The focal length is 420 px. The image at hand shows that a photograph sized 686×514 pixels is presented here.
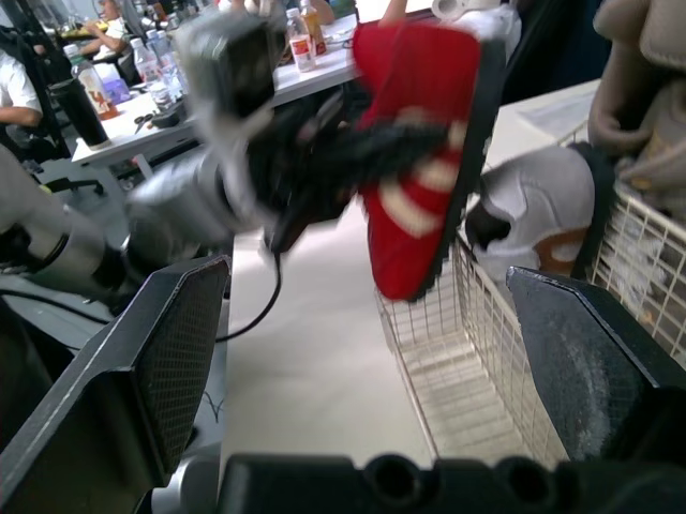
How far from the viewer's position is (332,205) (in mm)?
246

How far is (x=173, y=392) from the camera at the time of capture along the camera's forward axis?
7.0 centimetres

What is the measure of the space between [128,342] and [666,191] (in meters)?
0.240

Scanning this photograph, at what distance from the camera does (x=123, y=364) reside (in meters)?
0.059

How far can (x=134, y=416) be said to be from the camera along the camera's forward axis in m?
0.062

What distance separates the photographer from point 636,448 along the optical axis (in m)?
0.062

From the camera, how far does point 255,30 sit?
0.707 feet

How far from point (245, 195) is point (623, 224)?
0.703 ft

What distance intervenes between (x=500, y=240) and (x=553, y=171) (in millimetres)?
48

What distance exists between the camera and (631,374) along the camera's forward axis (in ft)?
0.203

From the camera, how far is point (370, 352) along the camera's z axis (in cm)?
39.8

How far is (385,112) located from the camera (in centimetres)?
22.0

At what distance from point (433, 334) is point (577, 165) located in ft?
0.710

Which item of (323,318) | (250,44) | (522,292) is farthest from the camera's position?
(323,318)

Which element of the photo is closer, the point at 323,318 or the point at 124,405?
the point at 124,405

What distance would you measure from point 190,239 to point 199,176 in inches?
2.34

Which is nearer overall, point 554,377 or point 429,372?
point 554,377

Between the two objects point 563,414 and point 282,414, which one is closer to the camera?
point 563,414

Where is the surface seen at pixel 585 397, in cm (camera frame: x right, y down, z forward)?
(4.2, 2.4, 7.1)

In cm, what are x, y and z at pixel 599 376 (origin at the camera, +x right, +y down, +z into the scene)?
(4.3, 2.0, 6.8)

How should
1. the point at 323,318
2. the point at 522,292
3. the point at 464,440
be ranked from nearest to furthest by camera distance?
the point at 522,292 < the point at 464,440 < the point at 323,318

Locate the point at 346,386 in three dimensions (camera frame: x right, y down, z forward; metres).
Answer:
(0.006, 0.118, 0.379)

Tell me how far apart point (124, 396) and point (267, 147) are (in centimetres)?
18.9
